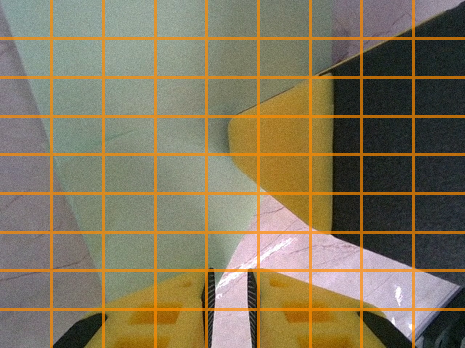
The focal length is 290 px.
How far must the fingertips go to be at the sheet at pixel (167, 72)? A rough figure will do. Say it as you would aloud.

Seven centimetres.

